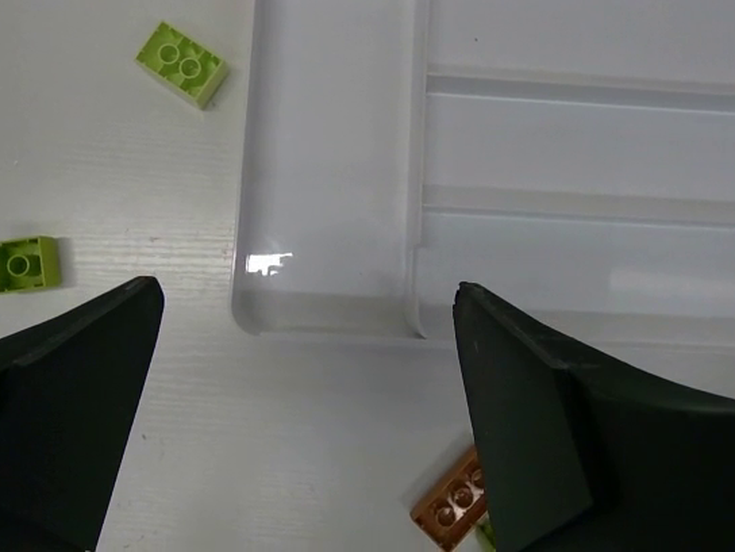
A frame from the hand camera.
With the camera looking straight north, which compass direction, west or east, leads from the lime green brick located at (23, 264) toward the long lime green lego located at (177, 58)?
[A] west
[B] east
[B]
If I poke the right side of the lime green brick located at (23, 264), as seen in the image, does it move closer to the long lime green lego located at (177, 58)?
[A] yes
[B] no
[B]
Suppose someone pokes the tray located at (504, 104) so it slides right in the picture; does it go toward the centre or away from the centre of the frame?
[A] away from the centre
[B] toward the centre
[A]
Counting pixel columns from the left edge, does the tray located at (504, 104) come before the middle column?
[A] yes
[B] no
[B]
